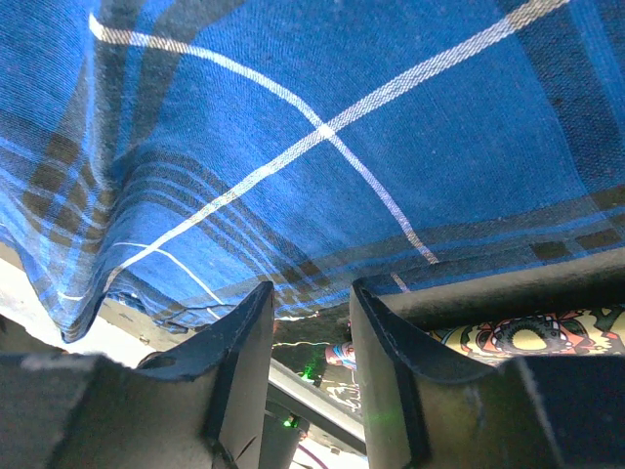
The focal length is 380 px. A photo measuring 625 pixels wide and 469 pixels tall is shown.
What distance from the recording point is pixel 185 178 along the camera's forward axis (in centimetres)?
11.9

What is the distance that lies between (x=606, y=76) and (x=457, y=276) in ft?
0.206

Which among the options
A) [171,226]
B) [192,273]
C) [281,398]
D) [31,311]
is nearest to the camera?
[171,226]

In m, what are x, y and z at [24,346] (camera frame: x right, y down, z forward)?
(-0.533, 0.197, 0.692)

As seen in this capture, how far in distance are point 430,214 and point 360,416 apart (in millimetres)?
274

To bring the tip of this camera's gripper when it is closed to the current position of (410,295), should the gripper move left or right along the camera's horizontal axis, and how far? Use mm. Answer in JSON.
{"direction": "right", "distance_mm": 35}

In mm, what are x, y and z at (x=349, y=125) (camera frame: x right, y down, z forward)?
(7, -25, 84)

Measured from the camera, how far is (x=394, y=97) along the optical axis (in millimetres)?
74

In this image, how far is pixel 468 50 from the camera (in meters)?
0.064

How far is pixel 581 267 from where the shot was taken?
3.79 inches

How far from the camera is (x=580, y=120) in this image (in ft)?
0.217

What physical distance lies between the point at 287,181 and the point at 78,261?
8.1cm

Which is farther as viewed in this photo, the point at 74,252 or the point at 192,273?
the point at 192,273

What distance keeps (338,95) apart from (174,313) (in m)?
0.194

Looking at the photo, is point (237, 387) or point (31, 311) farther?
point (31, 311)

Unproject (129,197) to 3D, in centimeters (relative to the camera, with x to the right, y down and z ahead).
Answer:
(-6.1, -1.3, 12.3)

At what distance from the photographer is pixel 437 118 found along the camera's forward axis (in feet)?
0.245

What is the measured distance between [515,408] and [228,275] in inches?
5.85

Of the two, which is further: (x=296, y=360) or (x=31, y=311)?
(x=31, y=311)

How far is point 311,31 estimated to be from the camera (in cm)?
6.9

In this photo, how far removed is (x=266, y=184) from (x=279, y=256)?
3.6 centimetres

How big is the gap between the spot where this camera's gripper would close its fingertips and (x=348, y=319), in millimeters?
32

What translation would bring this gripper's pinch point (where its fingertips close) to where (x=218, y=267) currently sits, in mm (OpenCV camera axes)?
(-41, -7, 19)

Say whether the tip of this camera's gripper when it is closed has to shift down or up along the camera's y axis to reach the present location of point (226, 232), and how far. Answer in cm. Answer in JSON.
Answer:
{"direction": "up", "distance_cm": 2.2}

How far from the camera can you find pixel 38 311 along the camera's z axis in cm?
45.7

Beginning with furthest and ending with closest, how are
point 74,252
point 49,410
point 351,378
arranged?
point 351,378 → point 74,252 → point 49,410

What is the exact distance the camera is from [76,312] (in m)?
0.166
